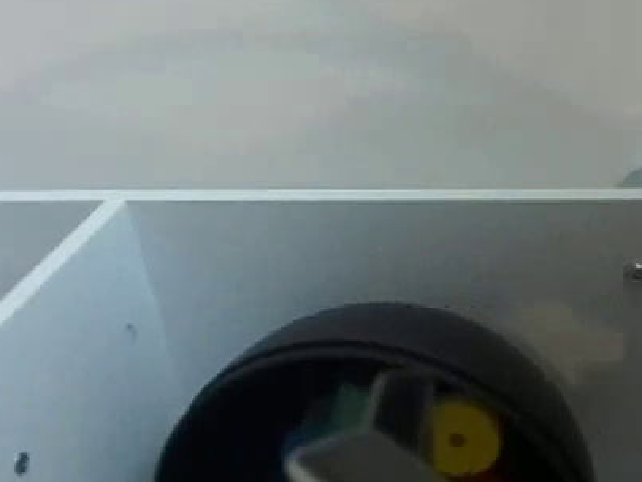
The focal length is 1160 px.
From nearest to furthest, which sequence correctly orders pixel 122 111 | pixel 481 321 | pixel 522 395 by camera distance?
pixel 522 395, pixel 481 321, pixel 122 111

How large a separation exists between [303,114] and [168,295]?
0.334ft

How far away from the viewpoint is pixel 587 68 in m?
0.49

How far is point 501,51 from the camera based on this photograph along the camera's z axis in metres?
0.50

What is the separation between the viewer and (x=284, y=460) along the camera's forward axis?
1.639 ft

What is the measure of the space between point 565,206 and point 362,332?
90mm

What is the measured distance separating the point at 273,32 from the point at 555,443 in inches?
8.92

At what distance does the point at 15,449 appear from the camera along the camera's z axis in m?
0.42

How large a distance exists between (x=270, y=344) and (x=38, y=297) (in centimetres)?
8.3

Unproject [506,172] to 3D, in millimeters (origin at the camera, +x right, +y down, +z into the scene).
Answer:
(84, -31, 523)

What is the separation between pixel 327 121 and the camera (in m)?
0.54

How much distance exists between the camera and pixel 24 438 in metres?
0.43

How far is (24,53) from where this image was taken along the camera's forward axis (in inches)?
22.37

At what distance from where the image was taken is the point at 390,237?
46.4 centimetres

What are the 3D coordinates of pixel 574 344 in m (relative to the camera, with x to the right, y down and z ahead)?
(0.103, 0.042, 0.462)

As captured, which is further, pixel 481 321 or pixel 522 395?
pixel 481 321

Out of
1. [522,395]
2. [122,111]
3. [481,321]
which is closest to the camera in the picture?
[522,395]

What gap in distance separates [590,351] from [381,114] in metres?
0.15

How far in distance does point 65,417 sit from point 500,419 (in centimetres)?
16.5

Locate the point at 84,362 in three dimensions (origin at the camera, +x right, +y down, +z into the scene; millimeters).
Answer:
(-88, 46, 465)

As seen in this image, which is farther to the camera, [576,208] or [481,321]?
[481,321]

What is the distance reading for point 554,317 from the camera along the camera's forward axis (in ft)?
1.50
